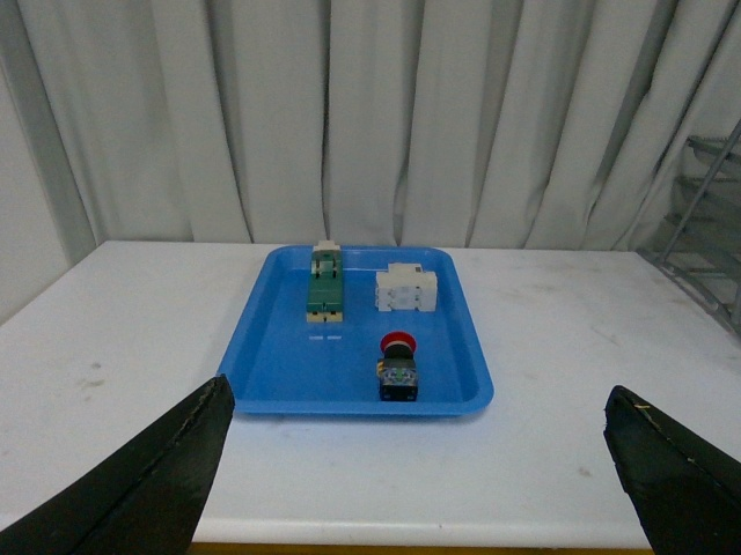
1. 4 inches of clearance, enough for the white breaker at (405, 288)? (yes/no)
Yes
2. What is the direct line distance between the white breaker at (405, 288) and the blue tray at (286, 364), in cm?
Approximately 17.5 centimetres
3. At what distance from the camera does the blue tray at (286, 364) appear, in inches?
Approximately 19.8 inches
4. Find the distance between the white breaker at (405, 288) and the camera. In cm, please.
Approximately 57.7 centimetres
